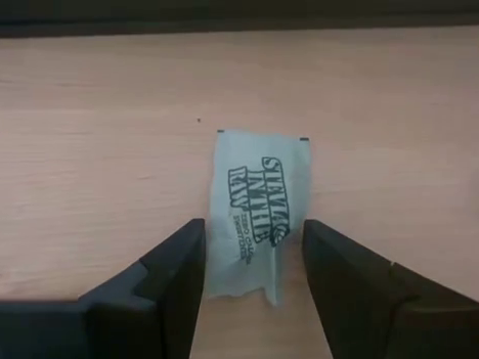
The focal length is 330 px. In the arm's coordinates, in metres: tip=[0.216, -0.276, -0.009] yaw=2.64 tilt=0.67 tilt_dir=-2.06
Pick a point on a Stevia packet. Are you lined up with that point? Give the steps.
Stevia packet: pixel (258, 209)
Going straight down, the gripper lands at: (256, 240)
Error right in the image ≈ 0.001 m
Error up in the image ≈ 0.011 m
Image right, in the arm's axes = (cos(yaw), sin(yaw)) = (cos(2.64), sin(2.64)) = (-0.877, 0.481)
Image up, in the arm's axes = (-sin(yaw), cos(yaw)) = (-0.481, -0.877)
Move = error right * image right + error up * image up = 0.001 * (-0.877, 0.481) + 0.011 * (-0.481, -0.877) = (-0.006, -0.009) m
Target = tip + move = (0.216, -0.276) + (-0.006, -0.009) = (0.210, -0.285) m
Length of the move = sqrt((-0.006)^2 + (-0.009)^2) = 0.011 m
Lined up (within 0.02 m)? 0.011 < 0.02, so yes
